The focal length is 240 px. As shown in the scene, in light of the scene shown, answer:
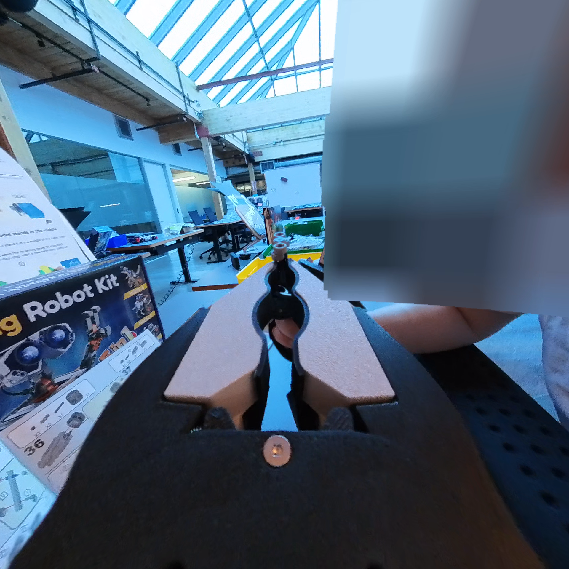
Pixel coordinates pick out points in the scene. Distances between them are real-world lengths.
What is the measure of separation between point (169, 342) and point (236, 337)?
0.023 m

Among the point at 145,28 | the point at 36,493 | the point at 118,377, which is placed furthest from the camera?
the point at 145,28

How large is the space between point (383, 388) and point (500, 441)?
11.42 inches

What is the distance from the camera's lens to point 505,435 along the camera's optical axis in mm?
246

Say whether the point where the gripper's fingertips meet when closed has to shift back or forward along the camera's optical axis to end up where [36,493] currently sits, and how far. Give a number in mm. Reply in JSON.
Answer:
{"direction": "forward", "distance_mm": 49}

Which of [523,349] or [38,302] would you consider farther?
[523,349]

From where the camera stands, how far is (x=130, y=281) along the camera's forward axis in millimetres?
342

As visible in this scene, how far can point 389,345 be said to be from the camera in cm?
7.9

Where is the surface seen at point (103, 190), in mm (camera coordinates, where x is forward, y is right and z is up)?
(4707, -3562, 1861)

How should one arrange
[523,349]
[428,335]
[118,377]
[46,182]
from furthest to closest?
[46,182] → [523,349] → [428,335] → [118,377]

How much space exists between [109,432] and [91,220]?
5711 millimetres

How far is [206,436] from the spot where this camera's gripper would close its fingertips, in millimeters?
112

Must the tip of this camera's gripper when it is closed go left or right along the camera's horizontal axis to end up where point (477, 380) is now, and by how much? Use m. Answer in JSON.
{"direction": "right", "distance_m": 0.256}

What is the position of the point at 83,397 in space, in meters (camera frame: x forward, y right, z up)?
(0.259, -0.217, -0.122)

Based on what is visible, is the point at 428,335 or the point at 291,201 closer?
the point at 428,335

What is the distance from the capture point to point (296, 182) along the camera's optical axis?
3862mm

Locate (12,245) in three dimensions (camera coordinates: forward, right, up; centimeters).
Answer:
(32.9, -37.5, 5.4)

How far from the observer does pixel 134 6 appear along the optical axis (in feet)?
12.534

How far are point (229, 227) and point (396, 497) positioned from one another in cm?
512.0

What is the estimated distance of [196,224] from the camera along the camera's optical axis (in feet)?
16.360

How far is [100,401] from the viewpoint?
0.269 metres

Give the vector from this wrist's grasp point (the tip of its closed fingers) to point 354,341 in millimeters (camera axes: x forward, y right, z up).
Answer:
(-72, 24, -34)

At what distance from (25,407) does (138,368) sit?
26.6 cm

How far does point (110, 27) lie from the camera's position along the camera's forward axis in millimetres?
3439

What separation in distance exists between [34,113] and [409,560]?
18.720 ft

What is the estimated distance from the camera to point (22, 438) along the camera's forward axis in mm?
213

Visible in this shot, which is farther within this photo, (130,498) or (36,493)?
(36,493)
